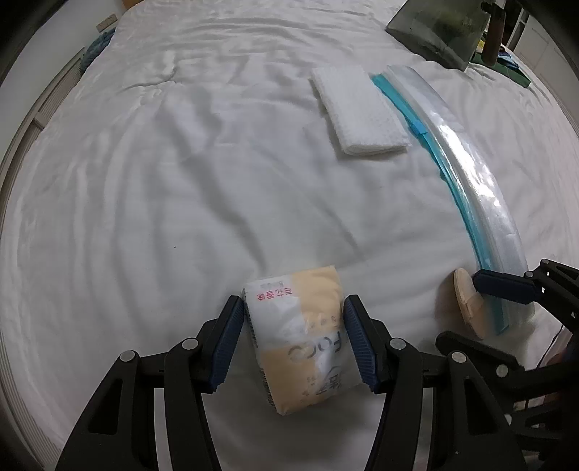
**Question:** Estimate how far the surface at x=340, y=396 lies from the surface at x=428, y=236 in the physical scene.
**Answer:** 11.7 cm

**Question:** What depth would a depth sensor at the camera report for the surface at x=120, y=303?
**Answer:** 12.0 cm

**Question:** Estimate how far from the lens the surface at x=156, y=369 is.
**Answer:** 6.3 cm

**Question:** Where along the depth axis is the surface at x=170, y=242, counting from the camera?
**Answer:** 13.2 cm

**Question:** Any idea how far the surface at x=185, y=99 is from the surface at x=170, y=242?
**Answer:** 14.7 cm

